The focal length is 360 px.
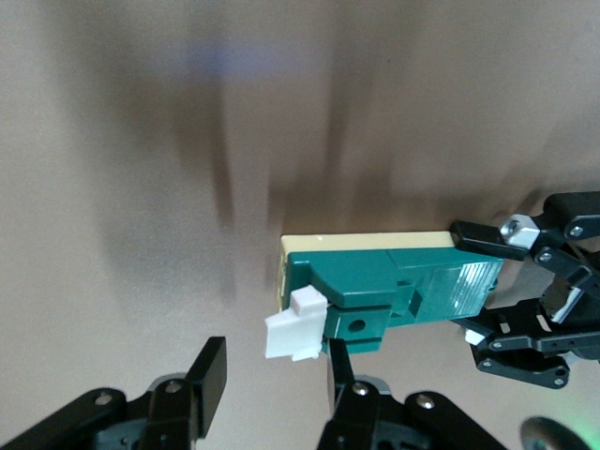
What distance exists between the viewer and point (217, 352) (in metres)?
0.15

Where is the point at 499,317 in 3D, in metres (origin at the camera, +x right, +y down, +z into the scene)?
(0.129, 0.060, 0.236)

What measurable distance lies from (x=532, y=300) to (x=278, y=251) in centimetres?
17.1

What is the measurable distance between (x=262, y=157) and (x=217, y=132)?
23 millimetres

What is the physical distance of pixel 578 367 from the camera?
33.3cm

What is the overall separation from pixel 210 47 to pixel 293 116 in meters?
0.04

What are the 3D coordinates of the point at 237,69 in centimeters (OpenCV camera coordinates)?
(-2.6, -6.2, 14.4)

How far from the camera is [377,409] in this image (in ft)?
0.35

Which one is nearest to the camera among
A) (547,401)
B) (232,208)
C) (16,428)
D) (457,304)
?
(232,208)

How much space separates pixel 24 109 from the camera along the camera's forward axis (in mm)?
135

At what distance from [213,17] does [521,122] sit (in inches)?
6.13

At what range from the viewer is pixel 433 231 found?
0.21m

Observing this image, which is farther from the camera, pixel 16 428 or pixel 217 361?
pixel 16 428

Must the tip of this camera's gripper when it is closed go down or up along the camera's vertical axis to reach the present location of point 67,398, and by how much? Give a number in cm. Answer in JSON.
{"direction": "down", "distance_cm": 4.5}

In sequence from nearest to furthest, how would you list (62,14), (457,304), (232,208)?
(62,14)
(232,208)
(457,304)

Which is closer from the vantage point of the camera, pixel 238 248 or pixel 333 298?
pixel 333 298

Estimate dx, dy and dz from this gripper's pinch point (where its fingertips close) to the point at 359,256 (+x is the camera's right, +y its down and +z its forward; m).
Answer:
(0.039, -0.045, 0.016)

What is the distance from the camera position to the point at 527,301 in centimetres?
23.5

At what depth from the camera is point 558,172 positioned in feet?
0.68

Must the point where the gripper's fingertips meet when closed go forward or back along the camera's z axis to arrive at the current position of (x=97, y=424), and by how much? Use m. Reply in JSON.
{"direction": "back", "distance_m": 0.064}

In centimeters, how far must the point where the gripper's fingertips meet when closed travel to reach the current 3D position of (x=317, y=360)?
9.3

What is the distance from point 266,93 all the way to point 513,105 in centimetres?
12.2

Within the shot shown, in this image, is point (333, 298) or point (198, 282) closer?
point (333, 298)

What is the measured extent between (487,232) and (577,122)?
74 mm

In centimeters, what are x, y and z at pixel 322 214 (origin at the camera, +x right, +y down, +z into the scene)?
(1.1, -0.6, 18.7)

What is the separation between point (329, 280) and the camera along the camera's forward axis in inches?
6.42

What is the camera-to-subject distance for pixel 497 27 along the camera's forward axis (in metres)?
0.16
